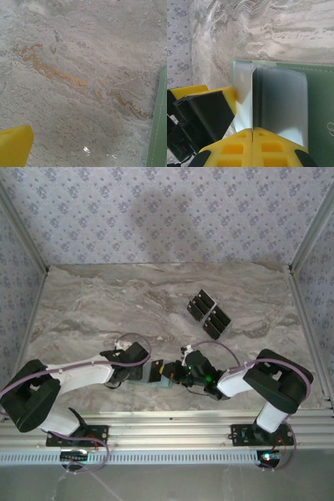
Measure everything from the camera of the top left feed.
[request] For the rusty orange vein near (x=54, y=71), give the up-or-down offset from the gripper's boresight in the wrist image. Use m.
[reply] up by 0.029 m
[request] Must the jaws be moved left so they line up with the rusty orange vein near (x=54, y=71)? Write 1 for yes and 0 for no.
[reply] 1
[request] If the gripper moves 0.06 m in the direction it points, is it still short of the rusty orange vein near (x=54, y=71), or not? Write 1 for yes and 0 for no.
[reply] 0
